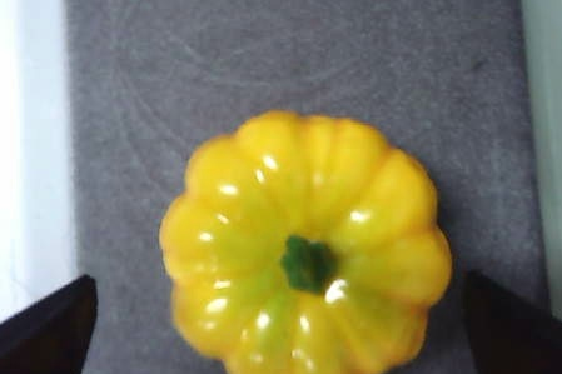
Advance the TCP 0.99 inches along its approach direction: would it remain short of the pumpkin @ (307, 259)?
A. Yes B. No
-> B
